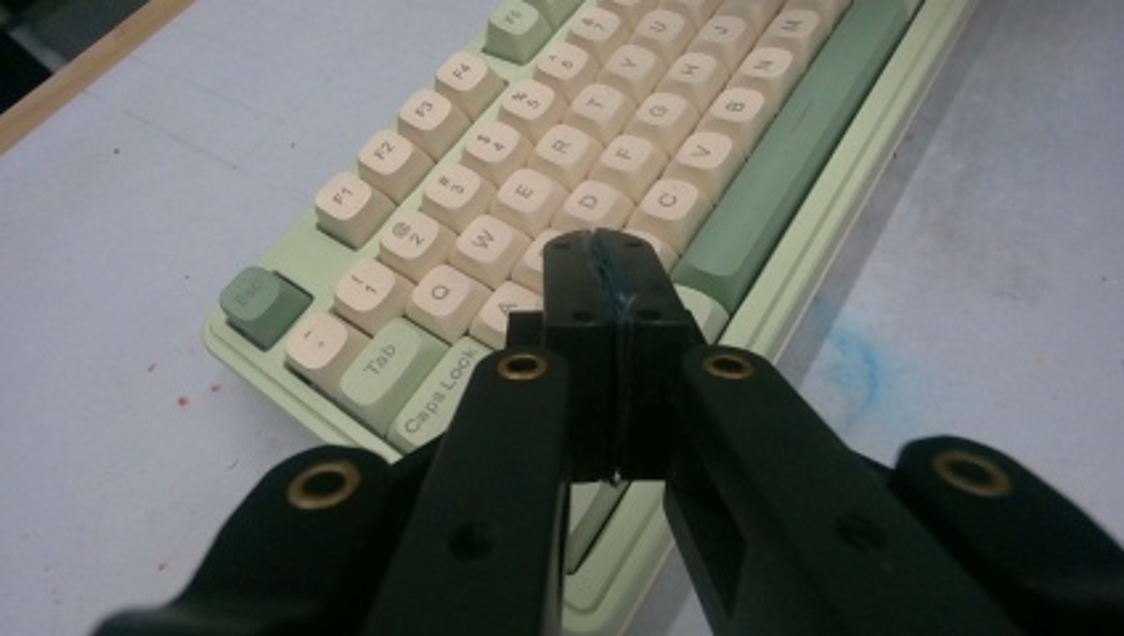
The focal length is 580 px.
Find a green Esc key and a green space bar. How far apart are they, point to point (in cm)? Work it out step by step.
Green Esc key: at (263, 303), depth ≈ 15.5 cm
Green space bar: at (725, 258), depth ≈ 14.1 cm
Difference in the image plane ≈ 12.1 cm
Depth difference = 15.5 − 14.1 = 1.4 cm
Straight-line distance = √(difference in the image plane² + depth difference²) = √(12.1² + 1.4²) = 12.2 cm
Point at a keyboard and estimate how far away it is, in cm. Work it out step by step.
Position in the image: (687, 123)
Edges: (221, 292), (919, 103)
Apparent span = √((919 − 221)² + (292 − 103)²) = 723 px
Physical span ≈ 20.8 cm
Depth = focal length × physical span ÷ apparent span = 580 × 20.8 ÷ 723 = 16.7 cm
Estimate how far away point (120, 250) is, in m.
0.24
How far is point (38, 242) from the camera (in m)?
0.26
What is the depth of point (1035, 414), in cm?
13.3
